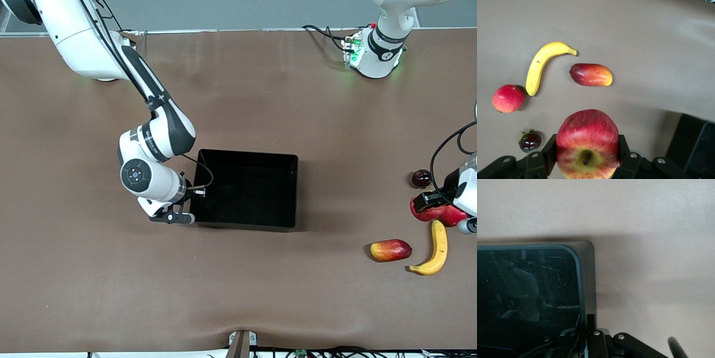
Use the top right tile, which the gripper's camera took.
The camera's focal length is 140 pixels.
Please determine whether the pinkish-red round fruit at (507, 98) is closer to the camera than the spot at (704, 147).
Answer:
Yes.
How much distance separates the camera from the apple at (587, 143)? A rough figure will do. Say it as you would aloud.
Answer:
Five inches.
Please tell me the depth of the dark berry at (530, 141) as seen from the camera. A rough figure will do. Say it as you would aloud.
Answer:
Seventeen inches.
